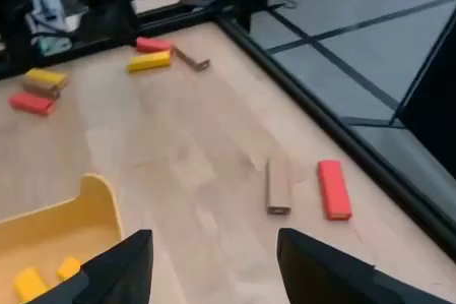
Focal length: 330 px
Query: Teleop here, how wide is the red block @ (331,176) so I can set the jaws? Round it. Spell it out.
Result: One inch.
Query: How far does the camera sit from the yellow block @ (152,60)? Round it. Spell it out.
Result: Twenty-two inches.
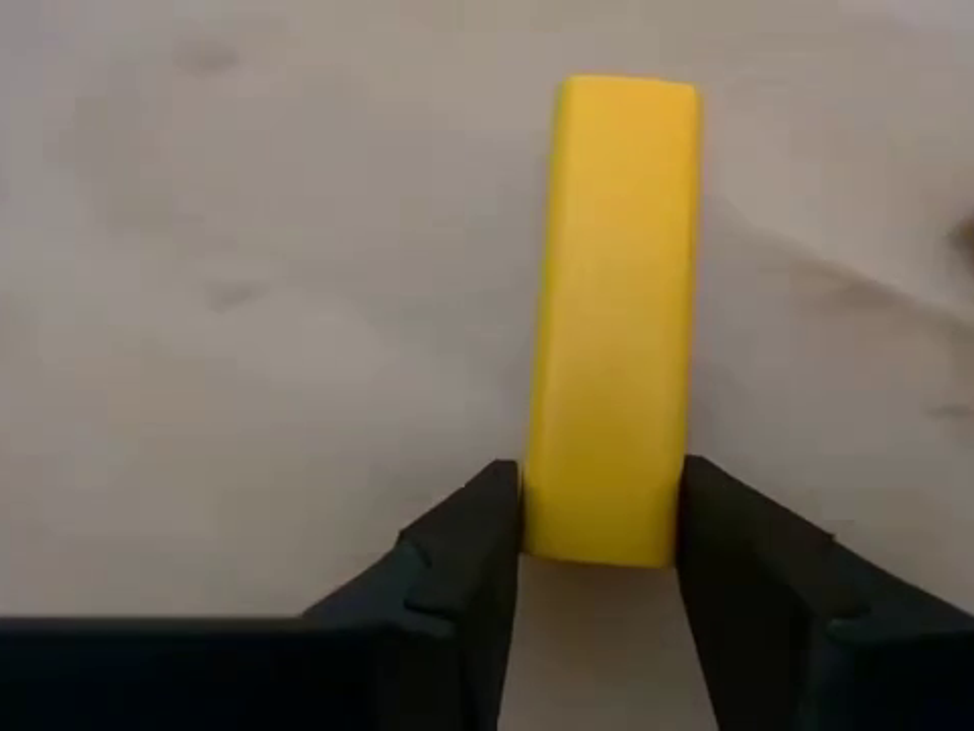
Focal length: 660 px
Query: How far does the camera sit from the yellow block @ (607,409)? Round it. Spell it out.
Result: Three inches.
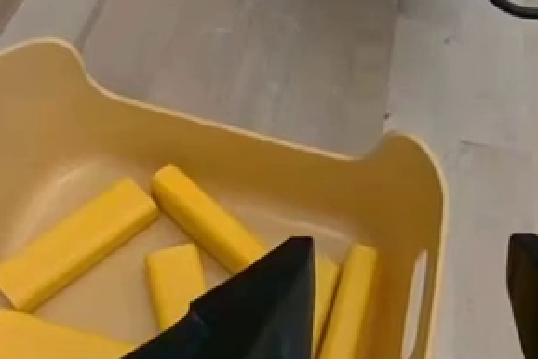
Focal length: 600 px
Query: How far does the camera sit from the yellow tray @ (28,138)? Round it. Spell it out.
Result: Eleven inches.
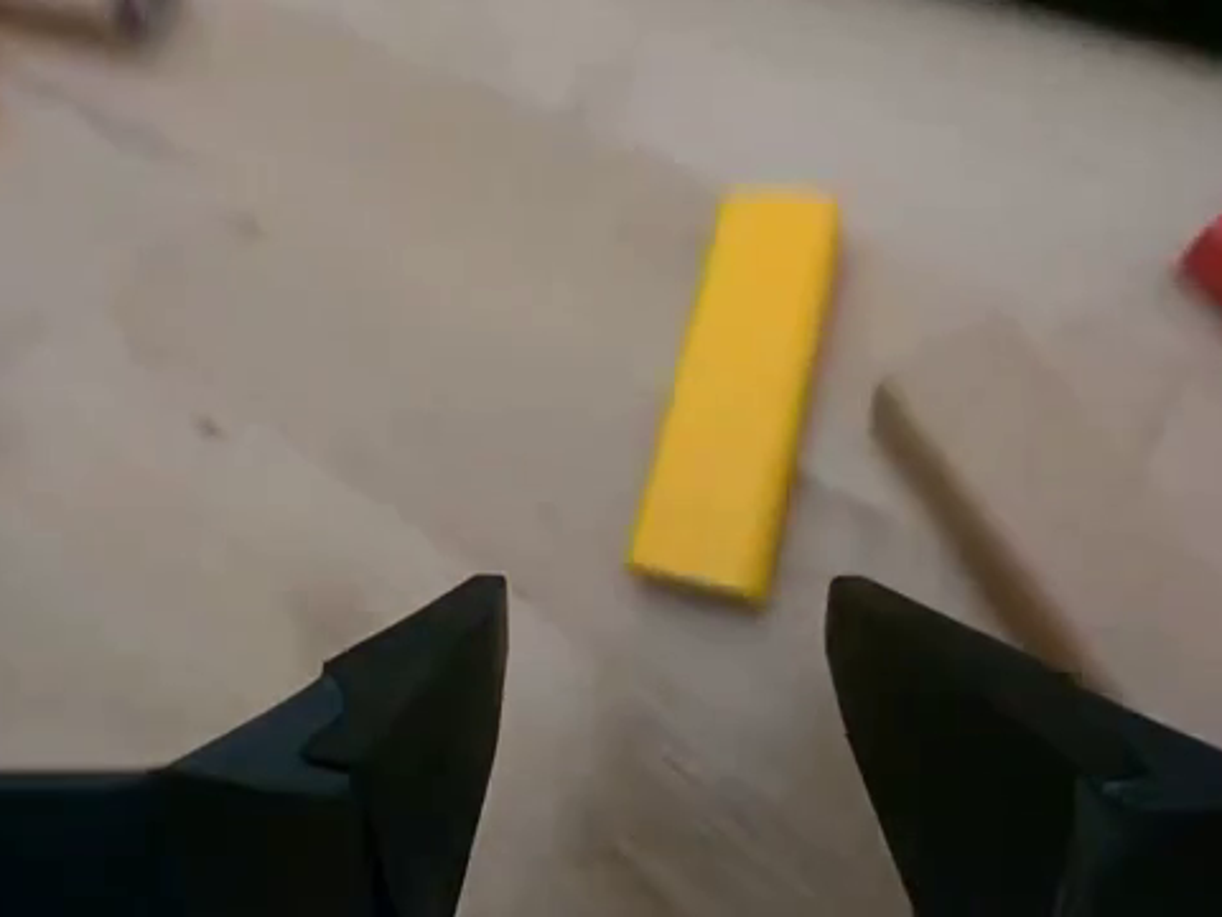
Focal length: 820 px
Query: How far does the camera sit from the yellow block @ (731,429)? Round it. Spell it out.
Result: Five inches.
